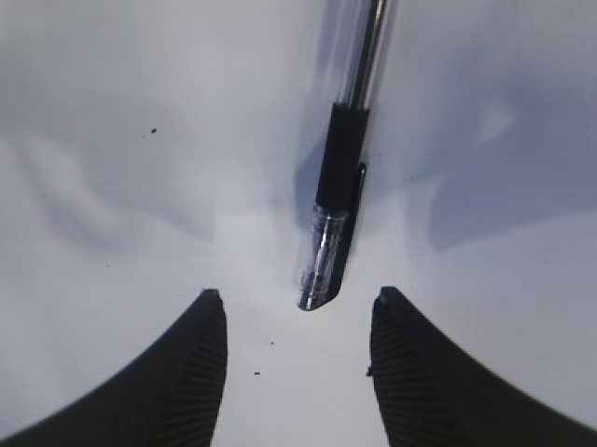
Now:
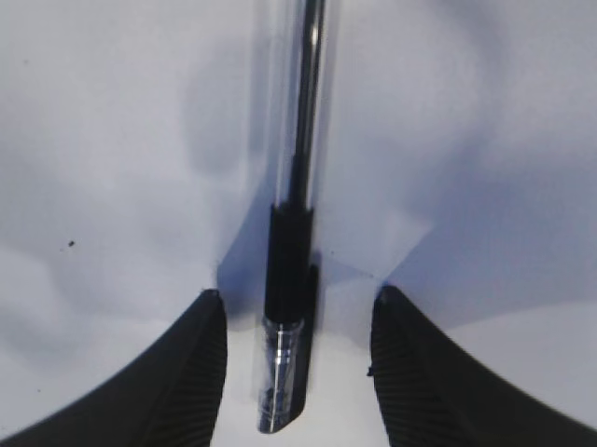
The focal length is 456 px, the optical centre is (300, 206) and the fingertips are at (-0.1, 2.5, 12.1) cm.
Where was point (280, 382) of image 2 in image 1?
[321, 266]
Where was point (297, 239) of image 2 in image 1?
[352, 135]
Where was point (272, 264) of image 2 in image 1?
[328, 156]
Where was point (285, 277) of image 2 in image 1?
[339, 167]
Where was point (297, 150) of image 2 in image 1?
[361, 60]
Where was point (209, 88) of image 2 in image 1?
out of view
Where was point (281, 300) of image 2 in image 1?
[331, 189]
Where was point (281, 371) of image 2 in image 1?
[323, 255]
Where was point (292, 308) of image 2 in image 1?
[340, 198]
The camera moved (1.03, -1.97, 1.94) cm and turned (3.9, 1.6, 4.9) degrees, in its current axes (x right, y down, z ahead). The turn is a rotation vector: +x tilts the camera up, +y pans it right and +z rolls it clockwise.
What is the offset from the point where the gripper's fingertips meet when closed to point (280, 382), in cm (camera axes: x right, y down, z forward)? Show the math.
Same point in image 1: (321, 266)
Lens distortion: small
Corrected for the turn = (321, 266) rotated by (-3.9, -1.6, -4.9) degrees = (315, 296)
Parallax in y = 296 − 382 = -86 px
Pixels from centre = 296 − 206 = 90 px
Depth = (focal length × move down − pixels from centre × move ahead) / parallax = (456 × (-1.97) − 90 × 1.94) / (-86) = (-898.32 − 174.6) / (-86) = -1072.92 / (-86) = 12.5 cm
Right of the camera = (x − centre x) × depth / focal length = (280 − 300) × 12.5 / 456 = -0.5 cm
Down from the camera = (y − centre y) × depth / focal length = (382 − 206) × 12.5 / 456 = 4.8 cm
From the fingertips = (right, down, depth) − fingertips = (-0.5, 4.8, 12.5) − (-0.1, 2.5, 12.1) = (-0.4, 2.3, 0.4) cm
Between the fingers? no
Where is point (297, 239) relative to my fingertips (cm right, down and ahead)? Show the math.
Same point in image 1: (352, 135)
Lens distortion: small
Corrected for the turn = (352, 135) rotated by (-3.9, -1.6, -4.9) degrees = (334, 163)
Parallax in y = 163 − 239 = -76 px
Pixels from centre = 163 − 206 = -43 px
Depth = (focal length × move down − pixels from centre × move ahead) / parallax = (456 × (-1.97) − (-43) × 1.94) / (-76) = (-898.32 − (-83.42)) / (-76) = -814.9 / (-76) = 10.7 cm
Right of the camera = (x − centre x) × depth / focal length = (297 − 300) × 10.7 / 456 = -0.1 cm
Down from the camera = (y − centre y) × depth / focal length = (239 − 206) × 10.7 / 456 = 0.8 cm
From the fingertips = (right, down, depth) − fingertips = (-0.1, 0.8, 10.7) − (-0.1, 2.5, 12.1) = (0.0, -1.7, -1.4) cm
Between the fingers? no
